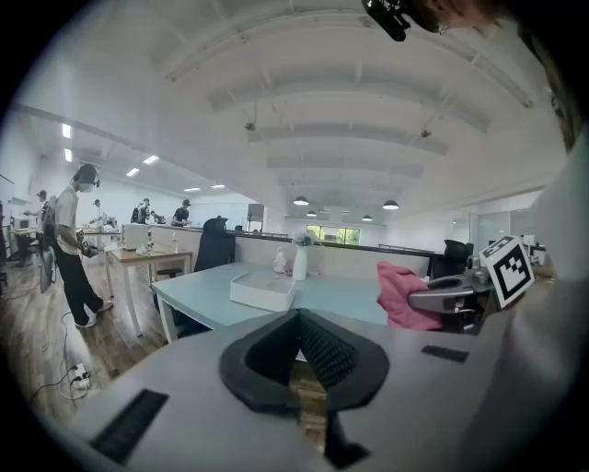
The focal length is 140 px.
the surface at x=403, y=302 camera depth = 0.18m
the box at x=264, y=289 → the surface at x=263, y=186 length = 4.99m
straight-line distance the surface at x=197, y=202 to the surface at x=403, y=302 = 6.84m
farther one between the surface at x=402, y=151 and the box at x=264, y=289 = The surface at x=402, y=151
camera range to the surface at x=386, y=156 = 3.21m
measured distance the surface at x=385, y=150 to the surface at x=353, y=206 = 3.09m
camera range gap the surface at x=353, y=206 over the surface at x=263, y=186 = 1.06m
the surface at x=197, y=202 depth from viewpoint = 5.15m
